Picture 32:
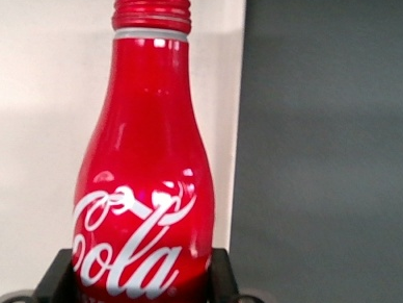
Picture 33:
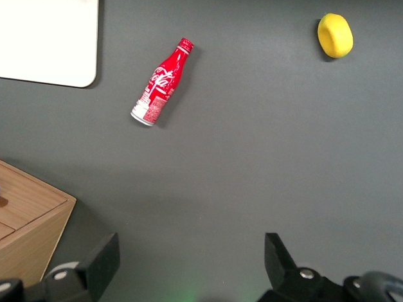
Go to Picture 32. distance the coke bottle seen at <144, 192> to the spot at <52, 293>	4.0 centimetres
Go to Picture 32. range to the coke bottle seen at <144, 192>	12.2 centimetres
